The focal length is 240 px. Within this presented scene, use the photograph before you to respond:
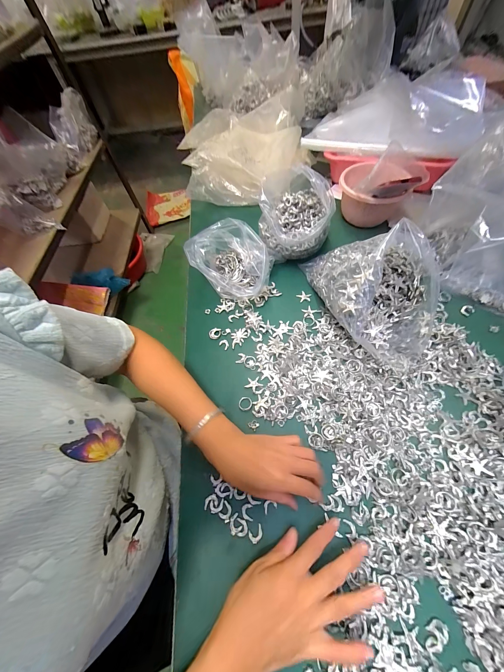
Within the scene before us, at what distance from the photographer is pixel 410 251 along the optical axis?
347 mm

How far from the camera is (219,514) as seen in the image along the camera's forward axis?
0.306 metres

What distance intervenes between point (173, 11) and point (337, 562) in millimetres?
2290

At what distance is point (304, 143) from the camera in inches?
23.56

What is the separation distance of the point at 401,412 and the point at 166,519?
35.9cm

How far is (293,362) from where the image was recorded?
0.395 m

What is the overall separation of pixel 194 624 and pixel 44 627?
190mm

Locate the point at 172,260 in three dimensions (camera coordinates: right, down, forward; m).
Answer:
(-0.505, -0.484, 1.524)

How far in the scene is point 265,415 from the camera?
1.191 ft

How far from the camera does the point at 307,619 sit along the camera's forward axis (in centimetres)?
22.5

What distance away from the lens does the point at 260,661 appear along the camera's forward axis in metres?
0.206

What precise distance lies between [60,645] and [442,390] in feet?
1.555

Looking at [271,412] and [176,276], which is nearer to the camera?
[271,412]

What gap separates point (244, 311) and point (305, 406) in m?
0.206

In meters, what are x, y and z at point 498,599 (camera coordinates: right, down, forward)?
(0.251, 0.269, 0.244)

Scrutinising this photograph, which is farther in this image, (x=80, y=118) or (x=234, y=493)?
(x=80, y=118)

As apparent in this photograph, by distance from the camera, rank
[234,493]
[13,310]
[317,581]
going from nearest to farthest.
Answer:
[13,310], [317,581], [234,493]

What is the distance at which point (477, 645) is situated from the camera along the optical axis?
0.238 meters

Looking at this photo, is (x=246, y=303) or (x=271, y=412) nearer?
(x=271, y=412)

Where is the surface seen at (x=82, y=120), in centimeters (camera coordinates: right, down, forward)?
(-76.8, -97.3, 108.2)

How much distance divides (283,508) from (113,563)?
0.196 metres

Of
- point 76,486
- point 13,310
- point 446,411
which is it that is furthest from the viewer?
point 446,411

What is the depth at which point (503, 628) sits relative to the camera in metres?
0.236
